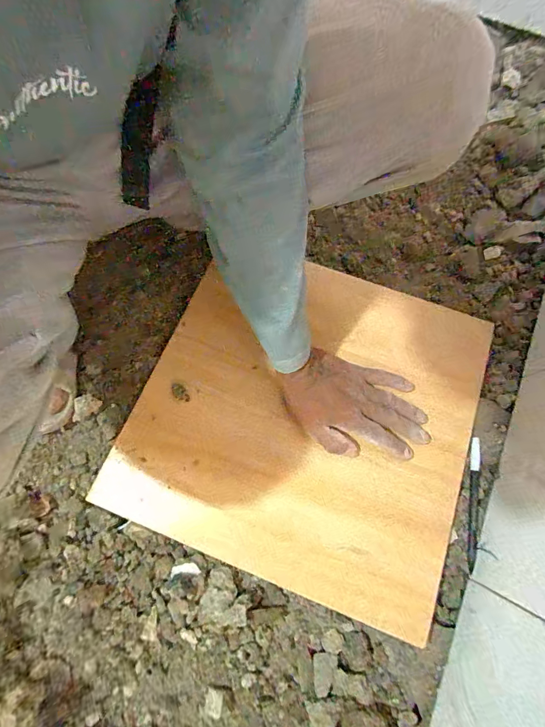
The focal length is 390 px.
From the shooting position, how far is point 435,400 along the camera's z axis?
0.48 metres

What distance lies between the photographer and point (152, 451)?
456mm

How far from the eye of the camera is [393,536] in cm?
43.4

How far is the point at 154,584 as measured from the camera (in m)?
0.42

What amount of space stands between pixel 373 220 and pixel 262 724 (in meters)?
0.67

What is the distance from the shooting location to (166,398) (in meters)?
0.48

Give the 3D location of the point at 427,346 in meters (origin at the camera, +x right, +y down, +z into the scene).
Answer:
(0.209, -0.023, 0.522)

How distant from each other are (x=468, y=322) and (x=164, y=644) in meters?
0.55

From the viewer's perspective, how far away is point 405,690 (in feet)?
1.37

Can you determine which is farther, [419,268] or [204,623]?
[419,268]

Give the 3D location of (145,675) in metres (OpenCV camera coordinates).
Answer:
(-0.135, 0.331, 0.411)

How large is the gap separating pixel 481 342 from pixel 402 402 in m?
0.16

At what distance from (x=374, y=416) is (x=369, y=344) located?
109 mm

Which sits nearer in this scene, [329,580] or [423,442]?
[329,580]

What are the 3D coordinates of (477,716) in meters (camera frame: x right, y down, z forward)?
(0.180, 0.311, 0.340)

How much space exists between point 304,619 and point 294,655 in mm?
39

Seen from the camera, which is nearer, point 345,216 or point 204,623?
point 204,623

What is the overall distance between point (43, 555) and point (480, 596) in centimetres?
46.6

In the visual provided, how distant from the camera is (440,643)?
0.43m

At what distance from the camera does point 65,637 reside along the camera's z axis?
39.5 cm

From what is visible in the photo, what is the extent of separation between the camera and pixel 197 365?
0.50 meters
